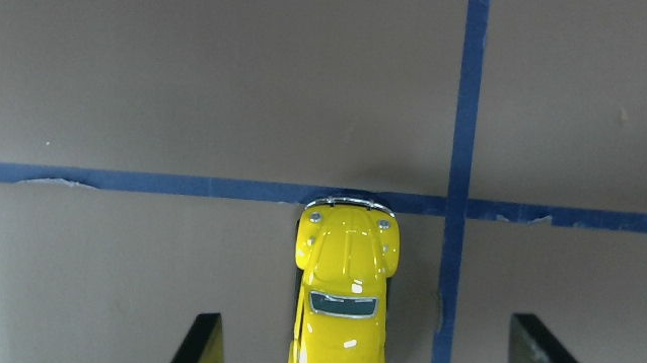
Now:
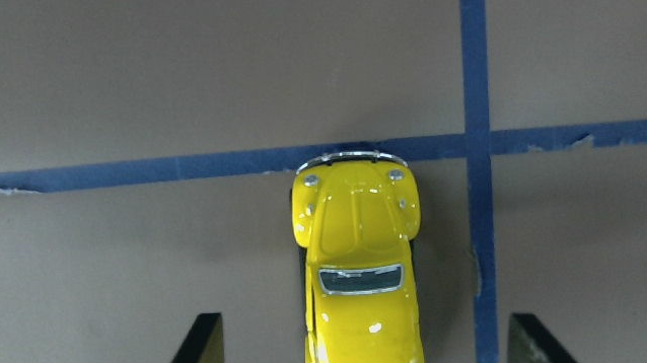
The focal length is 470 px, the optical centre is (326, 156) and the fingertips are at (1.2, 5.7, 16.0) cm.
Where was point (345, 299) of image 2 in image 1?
[327, 318]
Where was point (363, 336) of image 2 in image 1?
[337, 350]
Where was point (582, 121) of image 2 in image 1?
[545, 203]
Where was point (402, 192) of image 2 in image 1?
[386, 238]
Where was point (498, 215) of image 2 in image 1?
[464, 268]
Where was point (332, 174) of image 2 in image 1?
[333, 215]
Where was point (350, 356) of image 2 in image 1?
out of view
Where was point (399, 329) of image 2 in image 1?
[367, 349]
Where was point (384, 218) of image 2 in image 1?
[369, 257]
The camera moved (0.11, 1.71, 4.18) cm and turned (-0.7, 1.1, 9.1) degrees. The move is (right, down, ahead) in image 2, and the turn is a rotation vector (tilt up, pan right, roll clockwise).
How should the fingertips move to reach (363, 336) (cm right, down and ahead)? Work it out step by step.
In image 1: (337, 350)
Lens distortion: small
Corrected for the turn = (337, 350) rotated by (0.7, -1.1, -9.1) degrees = (358, 340)
Shift in x = 358 - 363 = -5 px, too small to triangulate
Depth ~ 16.2 cm
Right of the camera = (x - centre x) * depth / focal length = (363 - 326) * 16.2 / 470 = 1.3 cm
Down from the camera = (y - centre y) * depth / focal length = (336 - 156) * 16.2 / 470 = 6.2 cm
From the fingertips = (right, down, depth) - fingertips = (1.3, 6.2, 16.2) - (1.2, 5.7, 16.0) = (0.1, 0.5, 0.2) cm
Between the fingers? yes
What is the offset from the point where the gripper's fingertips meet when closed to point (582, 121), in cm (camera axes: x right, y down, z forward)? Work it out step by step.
In image 1: (545, 203)
Lens distortion: small
Corrected for the turn = (545, 203) rotated by (0.7, -1.1, -9.1) degrees = (538, 163)
Shift in x = 538 - 582 = -44 px
Pixels from centre = 538 - 326 = 212 px
Depth = (focal length * move right - pixels from centre * move ahead) / shift = (470 * 0.11 - 212 * 4.18) / (-44) = (51.7 - 886.16) / (-44) = -834.46 / (-44) = 19.0 cm
Right of the camera = (x - centre x) * depth / focal length = (582 - 326) * 19.0 / 470 = 10.3 cm
Down from the camera = (y - centre y) * depth / focal length = (121 - 156) * 19.0 / 470 = -1.4 cm
From the fingertips = (right, down, depth) - fingertips = (10.3, -1.4, 19.0) - (1.2, 5.7, 16.0) = (9.1, -7.1, 3.0) cm
Between the fingers? no
